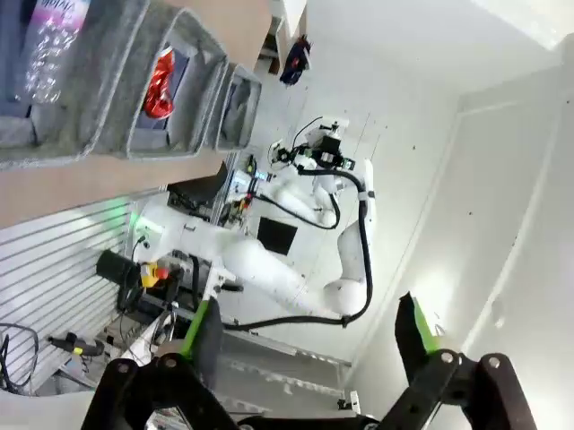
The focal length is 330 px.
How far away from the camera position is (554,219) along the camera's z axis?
60.27 inches

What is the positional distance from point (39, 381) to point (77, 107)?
66.6 cm

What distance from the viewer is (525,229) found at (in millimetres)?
1815

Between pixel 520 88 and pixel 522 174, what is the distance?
868 mm

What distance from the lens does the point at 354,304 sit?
2.932 ft

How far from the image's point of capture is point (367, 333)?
160.55 inches

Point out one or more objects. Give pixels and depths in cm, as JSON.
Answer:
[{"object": "baskets", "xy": [108, 98], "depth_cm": 28.1}, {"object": "red can", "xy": [160, 76], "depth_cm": 43.7}]

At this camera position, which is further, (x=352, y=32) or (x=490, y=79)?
(x=352, y=32)

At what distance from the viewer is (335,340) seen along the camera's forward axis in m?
4.17

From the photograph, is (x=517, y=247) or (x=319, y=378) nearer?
(x=517, y=247)

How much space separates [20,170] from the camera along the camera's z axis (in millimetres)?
268

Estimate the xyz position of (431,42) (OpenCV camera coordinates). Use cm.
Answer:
(127.0, -160.6, 243.8)

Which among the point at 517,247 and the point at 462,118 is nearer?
the point at 517,247

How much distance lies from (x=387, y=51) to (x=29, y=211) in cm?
357.0

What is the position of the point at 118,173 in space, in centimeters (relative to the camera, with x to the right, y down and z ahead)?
(-29.4, -8.0, 49.6)

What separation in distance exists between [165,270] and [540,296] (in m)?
1.98

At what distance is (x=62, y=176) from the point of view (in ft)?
1.15

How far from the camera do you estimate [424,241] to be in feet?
11.37
